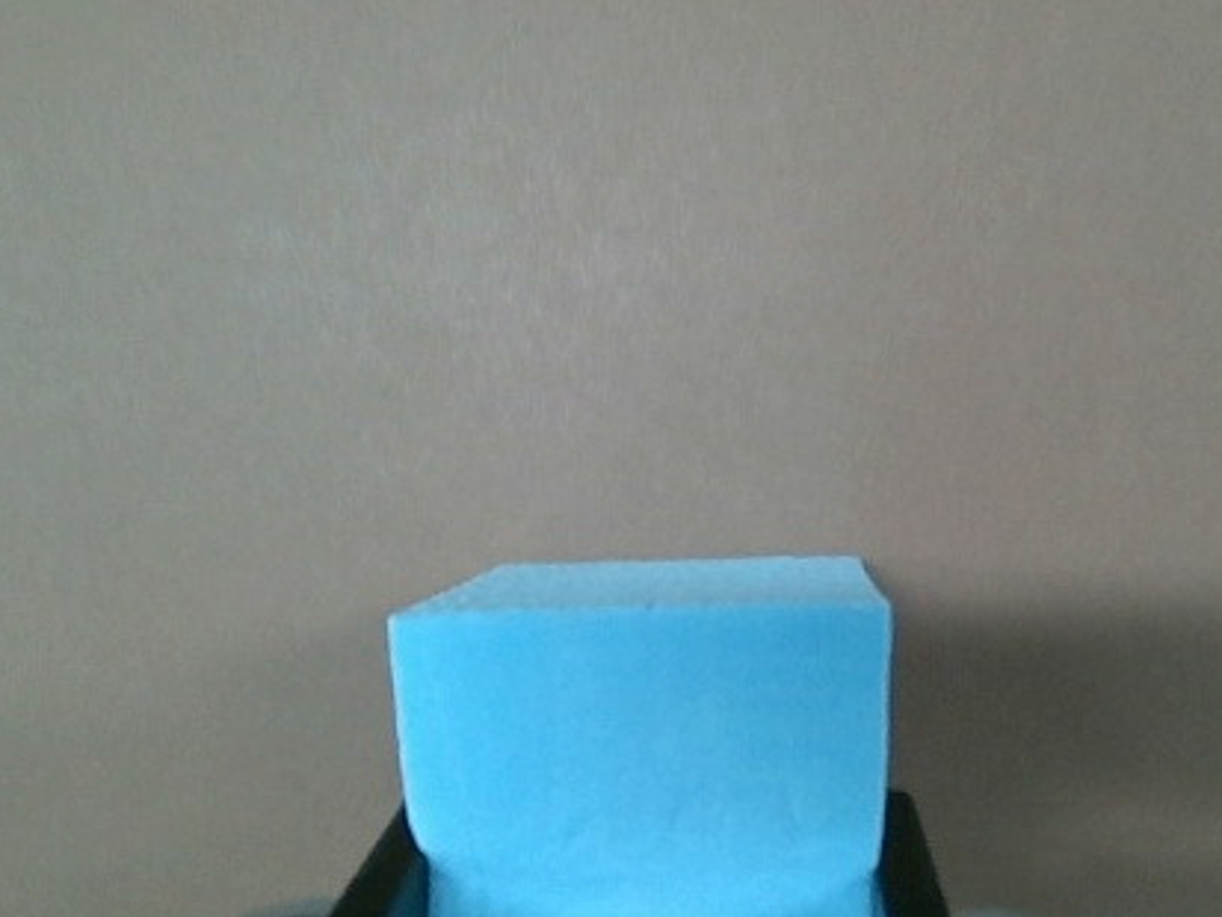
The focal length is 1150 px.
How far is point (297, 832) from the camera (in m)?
0.20
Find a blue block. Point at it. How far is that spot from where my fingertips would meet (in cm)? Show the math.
Where the fingertips would meet: at (668, 847), depth ≈ 16.4 cm
Blue block: at (649, 743), depth ≈ 13.2 cm
Forward = object depth - fingertip depth = 13.2 - 16.4 = -3.2 cm
Right of the fingertips ≈ 0.0 cm
Down from the fingertips ≈ -2.4 cm
Straight-line distance = sqrt(forward^2 + right^2 + down^2) = sqrt((-3.2)^2 + 0.0^2 + (-2.4)^2) = 4.0 cm
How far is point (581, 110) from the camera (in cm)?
19.9
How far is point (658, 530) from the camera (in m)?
0.20
